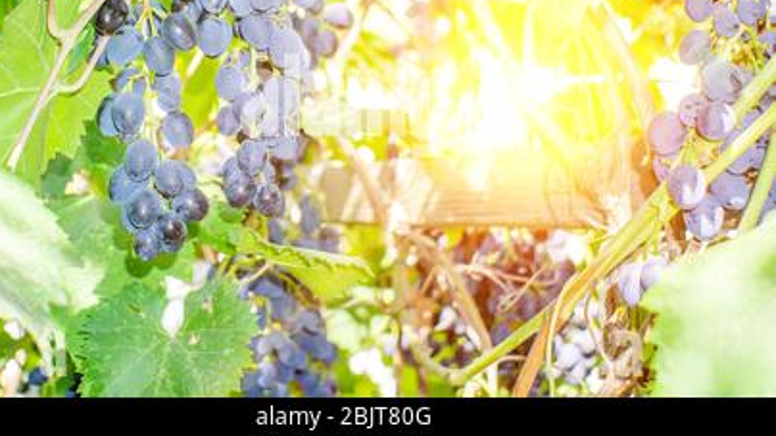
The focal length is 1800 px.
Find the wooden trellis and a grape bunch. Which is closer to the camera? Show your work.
Wooden trellis: at (486, 189), depth ≈ 137.8 cm
Grape bunch: at (260, 52), depth ≈ 101.8 cm
Compare the depths: 101.8 < 137.8
Closer to the camera: grape bunch
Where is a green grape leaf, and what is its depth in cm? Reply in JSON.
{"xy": [162, 354], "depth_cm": 109.7}
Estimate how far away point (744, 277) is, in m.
0.882
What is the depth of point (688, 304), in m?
0.878
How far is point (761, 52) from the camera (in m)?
1.040
